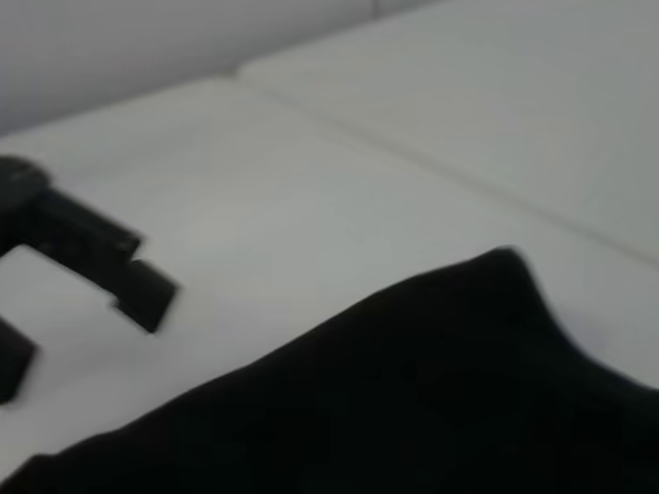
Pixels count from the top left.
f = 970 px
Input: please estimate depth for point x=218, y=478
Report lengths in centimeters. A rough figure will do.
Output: Estimated at 37 centimeters.
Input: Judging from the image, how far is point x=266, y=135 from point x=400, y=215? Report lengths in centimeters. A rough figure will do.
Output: About 16 centimeters.
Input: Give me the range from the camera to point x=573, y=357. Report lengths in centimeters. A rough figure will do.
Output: I'd say 42 centimeters.
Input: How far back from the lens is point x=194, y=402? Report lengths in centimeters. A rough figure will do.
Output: 42 centimeters.
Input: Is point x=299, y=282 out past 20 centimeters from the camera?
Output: yes
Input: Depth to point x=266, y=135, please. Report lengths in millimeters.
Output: That's 682 millimeters.
